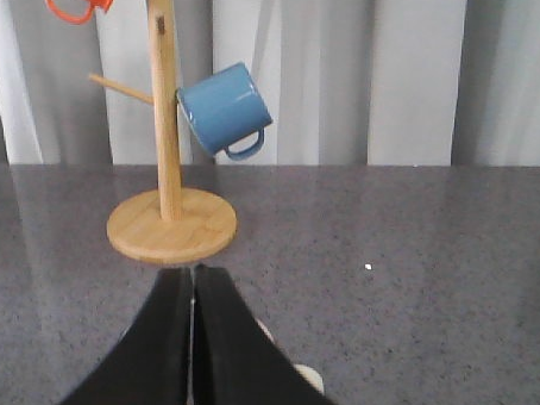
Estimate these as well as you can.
Q: How far are the fingers' ends from the cup near (224, 107)?
A: Approx. 16.0 inches.
